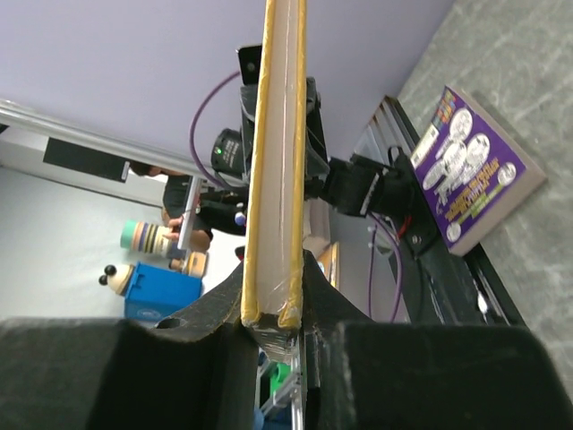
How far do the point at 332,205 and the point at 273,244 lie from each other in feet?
1.406

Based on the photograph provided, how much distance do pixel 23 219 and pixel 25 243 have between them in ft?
0.729

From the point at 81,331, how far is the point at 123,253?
10.323 ft

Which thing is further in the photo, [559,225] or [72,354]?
[559,225]

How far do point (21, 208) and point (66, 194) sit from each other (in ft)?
1.105

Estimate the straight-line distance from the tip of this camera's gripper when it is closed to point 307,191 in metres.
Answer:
0.305

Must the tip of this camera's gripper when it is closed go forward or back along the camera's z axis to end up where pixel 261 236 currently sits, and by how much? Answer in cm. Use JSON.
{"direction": "back", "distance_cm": 5.6}

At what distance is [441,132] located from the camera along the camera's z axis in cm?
49.6

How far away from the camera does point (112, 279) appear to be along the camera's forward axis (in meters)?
2.375

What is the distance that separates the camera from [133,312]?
7.867 ft

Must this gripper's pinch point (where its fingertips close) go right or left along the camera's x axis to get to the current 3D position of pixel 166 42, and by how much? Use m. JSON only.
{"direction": "left", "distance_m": 0.230}

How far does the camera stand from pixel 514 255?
1.200 ft

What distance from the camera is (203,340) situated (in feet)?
0.163

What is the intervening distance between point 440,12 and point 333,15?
197 millimetres

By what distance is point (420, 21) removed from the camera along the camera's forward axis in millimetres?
648

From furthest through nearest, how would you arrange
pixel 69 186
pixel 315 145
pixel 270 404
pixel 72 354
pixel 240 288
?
pixel 69 186, pixel 270 404, pixel 315 145, pixel 240 288, pixel 72 354

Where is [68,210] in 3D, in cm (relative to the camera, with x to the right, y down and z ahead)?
(-188.3, -1.8, 292.2)

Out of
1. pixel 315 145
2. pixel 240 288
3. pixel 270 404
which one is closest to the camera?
pixel 240 288

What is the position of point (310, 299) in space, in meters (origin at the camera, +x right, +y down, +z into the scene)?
(0.004, 0.022, 0.090)

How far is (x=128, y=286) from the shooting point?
2.365 metres

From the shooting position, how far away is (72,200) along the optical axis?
9.843 ft

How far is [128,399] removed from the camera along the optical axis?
0.035 meters

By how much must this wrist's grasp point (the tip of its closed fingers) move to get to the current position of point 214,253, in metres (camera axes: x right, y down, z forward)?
(-0.622, 0.306, 2.655)

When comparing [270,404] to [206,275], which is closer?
[270,404]

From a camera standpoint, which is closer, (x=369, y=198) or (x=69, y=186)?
(x=369, y=198)

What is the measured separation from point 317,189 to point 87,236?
2912 millimetres

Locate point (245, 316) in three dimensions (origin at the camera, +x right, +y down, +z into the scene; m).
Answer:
(-0.011, 0.024, 0.082)
